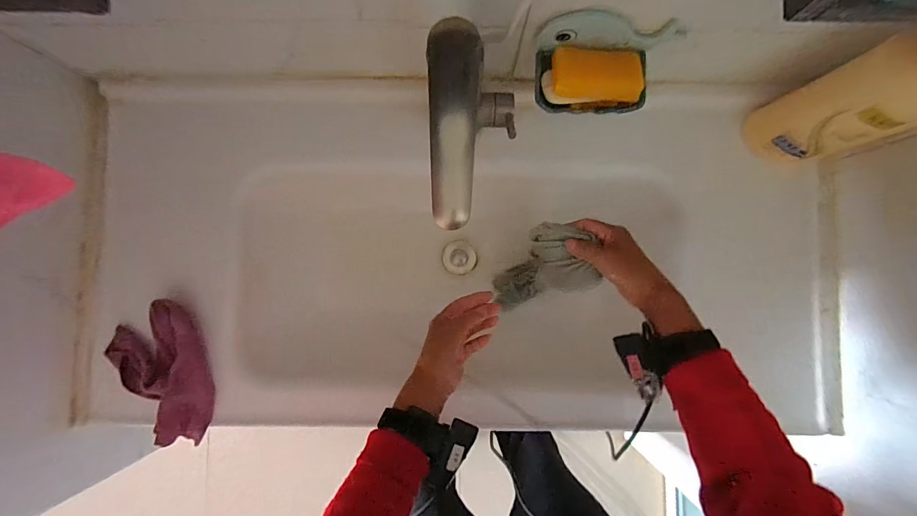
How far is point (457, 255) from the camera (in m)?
0.71
